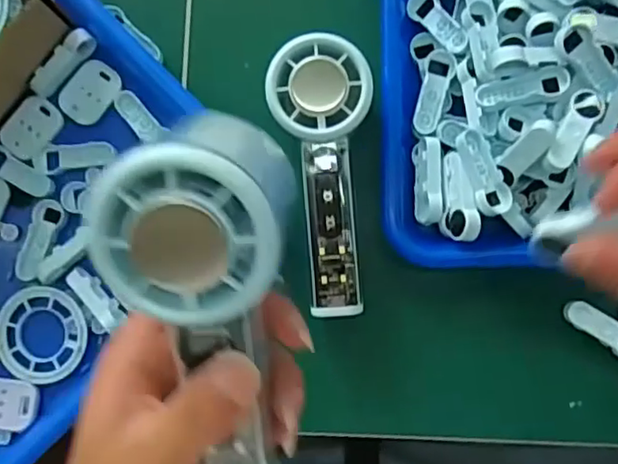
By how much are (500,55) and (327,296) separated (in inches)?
6.45

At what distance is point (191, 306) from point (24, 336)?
0.24 meters

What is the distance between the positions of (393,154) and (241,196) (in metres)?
0.19

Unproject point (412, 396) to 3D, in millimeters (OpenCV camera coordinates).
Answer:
(69, 108, 399)

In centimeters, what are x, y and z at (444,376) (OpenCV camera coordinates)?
(9.0, 9.5, 39.7)

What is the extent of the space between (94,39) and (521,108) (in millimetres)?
266

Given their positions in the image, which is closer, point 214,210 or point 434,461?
point 214,210

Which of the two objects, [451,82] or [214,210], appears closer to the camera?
[214,210]

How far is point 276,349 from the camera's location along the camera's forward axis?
0.25 meters

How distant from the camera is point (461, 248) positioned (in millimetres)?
338

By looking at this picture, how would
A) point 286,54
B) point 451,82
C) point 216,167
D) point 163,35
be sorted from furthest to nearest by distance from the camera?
point 163,35 → point 451,82 → point 286,54 → point 216,167

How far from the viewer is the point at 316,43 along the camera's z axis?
1.049ft

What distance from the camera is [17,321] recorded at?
0.38 metres

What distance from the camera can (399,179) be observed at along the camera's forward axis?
1.156ft

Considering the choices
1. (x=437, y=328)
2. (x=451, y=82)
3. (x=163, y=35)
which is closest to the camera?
(x=451, y=82)

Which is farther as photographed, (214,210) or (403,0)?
(403,0)

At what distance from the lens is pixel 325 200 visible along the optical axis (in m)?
0.34

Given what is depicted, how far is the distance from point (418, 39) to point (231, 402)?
0.26m

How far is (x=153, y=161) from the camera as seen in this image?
0.17m

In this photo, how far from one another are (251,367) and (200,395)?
0.02 m

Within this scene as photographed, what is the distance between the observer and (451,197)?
345 mm

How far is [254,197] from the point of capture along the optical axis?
0.17 metres

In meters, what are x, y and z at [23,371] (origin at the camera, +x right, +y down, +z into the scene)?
(-0.173, 0.085, 0.375)
